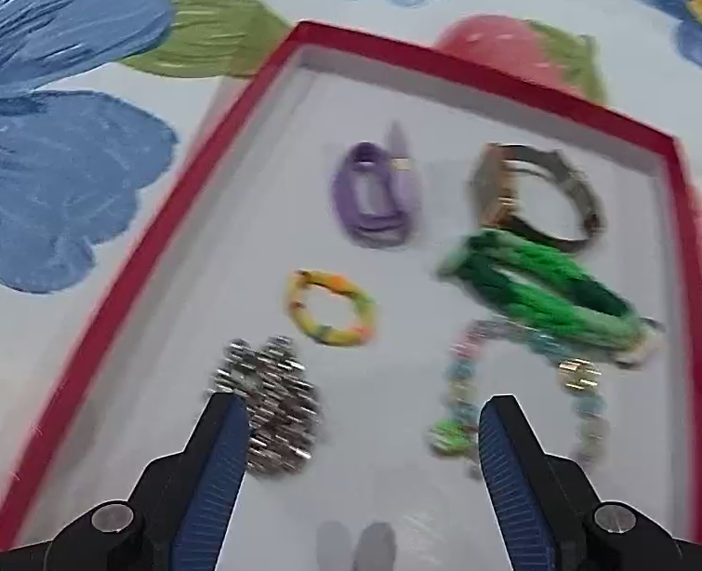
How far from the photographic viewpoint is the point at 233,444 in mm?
108

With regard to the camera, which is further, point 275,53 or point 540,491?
point 275,53

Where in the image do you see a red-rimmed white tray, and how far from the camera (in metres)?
(685, 247), 0.231 metres

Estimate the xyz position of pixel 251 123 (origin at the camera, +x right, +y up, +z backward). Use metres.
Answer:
(-0.045, 0.072, -0.248)

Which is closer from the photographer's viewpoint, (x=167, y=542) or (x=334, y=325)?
(x=167, y=542)

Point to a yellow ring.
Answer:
(332, 308)

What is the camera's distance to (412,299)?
0.220 meters

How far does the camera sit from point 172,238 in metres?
0.204

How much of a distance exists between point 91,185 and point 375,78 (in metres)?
0.155

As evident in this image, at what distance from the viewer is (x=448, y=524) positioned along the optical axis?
0.172 m

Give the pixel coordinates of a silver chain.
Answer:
(279, 405)

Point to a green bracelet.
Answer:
[539, 294]

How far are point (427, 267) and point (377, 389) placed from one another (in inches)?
2.29

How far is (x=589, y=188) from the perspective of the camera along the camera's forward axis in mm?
256

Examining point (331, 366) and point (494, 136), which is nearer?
point (331, 366)

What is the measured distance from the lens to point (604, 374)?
21.0cm

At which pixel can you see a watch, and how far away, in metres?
(535, 193), 0.261 metres

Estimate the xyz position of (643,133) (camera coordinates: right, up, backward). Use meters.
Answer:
(0.156, 0.080, -0.270)

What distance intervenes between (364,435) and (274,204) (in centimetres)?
10.2

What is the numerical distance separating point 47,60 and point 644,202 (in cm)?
31.2

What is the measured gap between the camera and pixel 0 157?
20.8 centimetres

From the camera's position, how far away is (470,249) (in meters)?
0.227
